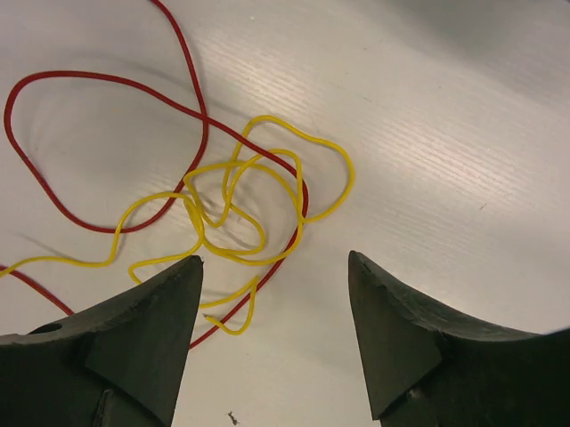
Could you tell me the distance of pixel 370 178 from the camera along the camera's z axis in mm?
218

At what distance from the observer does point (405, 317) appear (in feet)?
0.26

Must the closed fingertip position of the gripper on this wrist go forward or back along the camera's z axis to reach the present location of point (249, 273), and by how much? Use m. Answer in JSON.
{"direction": "forward", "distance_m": 0.087}

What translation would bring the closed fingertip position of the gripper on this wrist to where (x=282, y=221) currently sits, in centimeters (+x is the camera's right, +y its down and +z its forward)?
(0.3, -1.5, 7.8)

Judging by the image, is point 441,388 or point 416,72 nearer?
point 441,388

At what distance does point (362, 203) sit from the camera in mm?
222

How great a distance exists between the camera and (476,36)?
199mm

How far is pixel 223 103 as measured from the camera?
215 mm

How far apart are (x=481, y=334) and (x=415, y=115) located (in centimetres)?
17.2

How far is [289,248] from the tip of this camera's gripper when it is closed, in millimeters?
79

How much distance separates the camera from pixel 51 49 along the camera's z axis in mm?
214

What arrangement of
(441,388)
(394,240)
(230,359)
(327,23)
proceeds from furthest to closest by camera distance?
(230,359)
(394,240)
(327,23)
(441,388)

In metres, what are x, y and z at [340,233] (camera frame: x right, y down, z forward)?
(0.035, 0.011, 0.226)

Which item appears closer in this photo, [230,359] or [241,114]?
[241,114]

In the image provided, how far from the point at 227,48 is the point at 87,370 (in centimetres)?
19.3

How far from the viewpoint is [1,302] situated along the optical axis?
0.25 meters

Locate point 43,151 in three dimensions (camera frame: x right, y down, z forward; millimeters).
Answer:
(-159, -42, 227)

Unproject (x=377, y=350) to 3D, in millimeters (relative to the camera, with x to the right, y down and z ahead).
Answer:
(26, 39, 102)

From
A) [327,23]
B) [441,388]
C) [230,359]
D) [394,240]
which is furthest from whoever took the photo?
[230,359]

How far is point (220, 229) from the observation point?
9.09 inches

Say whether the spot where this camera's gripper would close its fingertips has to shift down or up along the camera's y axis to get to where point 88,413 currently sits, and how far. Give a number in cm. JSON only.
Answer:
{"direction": "down", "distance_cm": 1.9}

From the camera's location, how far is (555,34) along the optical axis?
19.6 centimetres

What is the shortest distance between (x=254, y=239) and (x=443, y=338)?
0.18 m

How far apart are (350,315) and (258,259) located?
73mm

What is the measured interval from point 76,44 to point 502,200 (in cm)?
27.9

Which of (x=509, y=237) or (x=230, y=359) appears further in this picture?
(x=230, y=359)

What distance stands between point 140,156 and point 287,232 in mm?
106
